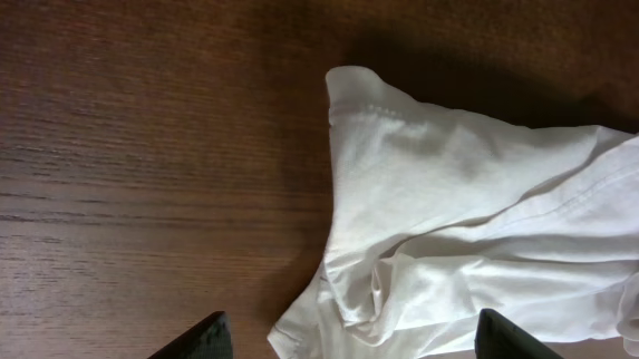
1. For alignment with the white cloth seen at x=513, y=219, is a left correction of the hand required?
no
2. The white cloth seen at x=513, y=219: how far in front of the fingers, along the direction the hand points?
3.4 in
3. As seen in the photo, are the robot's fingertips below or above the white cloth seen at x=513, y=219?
below
